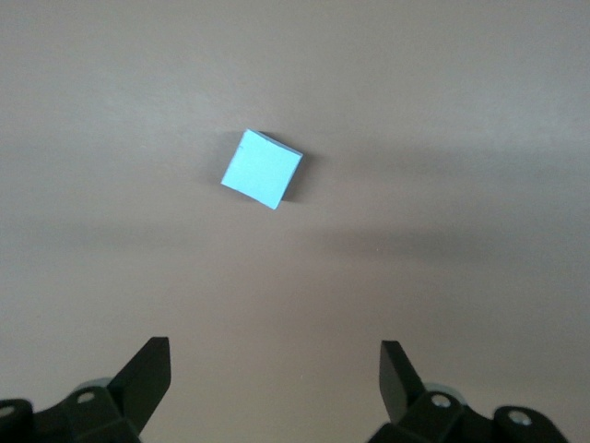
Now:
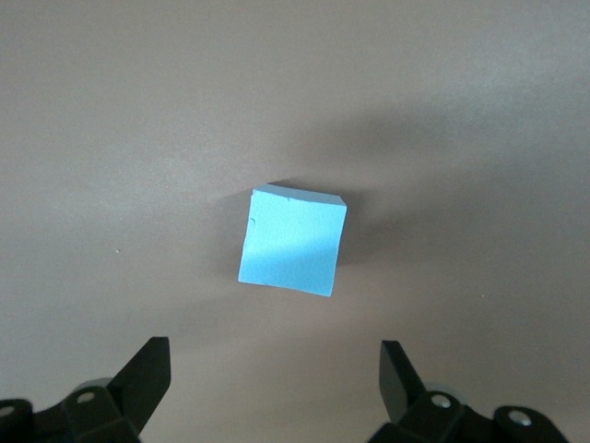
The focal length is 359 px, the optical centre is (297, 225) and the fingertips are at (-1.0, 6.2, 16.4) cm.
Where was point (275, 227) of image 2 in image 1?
[254, 155]
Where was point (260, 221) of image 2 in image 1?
[246, 149]
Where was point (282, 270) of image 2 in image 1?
[250, 184]
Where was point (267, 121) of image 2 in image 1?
[270, 90]
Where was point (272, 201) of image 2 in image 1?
[256, 139]
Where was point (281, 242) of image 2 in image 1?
[255, 166]
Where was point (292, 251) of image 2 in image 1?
[260, 174]
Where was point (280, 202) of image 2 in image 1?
[261, 141]
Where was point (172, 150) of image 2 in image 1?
[201, 89]
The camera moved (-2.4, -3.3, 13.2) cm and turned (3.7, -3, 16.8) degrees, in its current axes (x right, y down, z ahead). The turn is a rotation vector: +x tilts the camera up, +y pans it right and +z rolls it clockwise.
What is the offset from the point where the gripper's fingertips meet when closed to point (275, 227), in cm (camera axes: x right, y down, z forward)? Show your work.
Same point in image 1: (254, 155)
Lens distortion: small
Corrected for the turn = (254, 155) rotated by (-3.7, 3, -16.8) degrees = (258, 191)
Disparity in y = 191 - 227 = -36 px
Pixels from centre = 191 - 225 = -34 px
Depth = (focal length * move down - pixels from centre * move ahead) / disparity = (359 * (-3.3) - (-34) * 13.2) / (-36) = (-1184.7 - (-448.8)) / (-36) = -735.9 / (-36) = 20.4 cm
Right of the camera = (x - centre x) * depth / focal length = (275 - 297) * 20.4 / 359 = -1.3 cm
Down from the camera = (y - centre y) * depth / focal length = (227 - 225) * 20.4 / 359 = 0.1 cm
Offset = (right, down, depth) - fingertips = (-1.3, 0.1, 20.4) - (-1.0, 6.2, 16.4) = (-0.3, -6.1, 4.0) cm
Between the fingers? no
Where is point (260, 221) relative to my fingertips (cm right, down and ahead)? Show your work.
Same point in image 1: (246, 149)
Lens distortion: small
Corrected for the turn = (246, 149) rotated by (-3.7, 3, -16.8) degrees = (249, 188)
Disparity in y = 188 - 221 = -33 px
Pixels from centre = 188 - 225 = -37 px
Depth = (focal length * move down - pixels from centre * move ahead) / disparity = (359 * (-3.3) - (-37) * 13.2) / (-33) = (-1184.7 - (-488.4)) / (-33) = -696.3 / (-33) = 21.1 cm
Right of the camera = (x - centre x) * depth / focal length = (260 - 297) * 21.1 / 359 = -2.2 cm
Down from the camera = (y - centre y) * depth / focal length = (221 - 225) * 21.1 / 359 = -0.2 cm
Offset = (right, down, depth) - fingertips = (-2.2, -0.2, 21.1) - (-1.0, 6.2, 16.4) = (-1.2, -6.4, 4.7) cm
Between the fingers? no
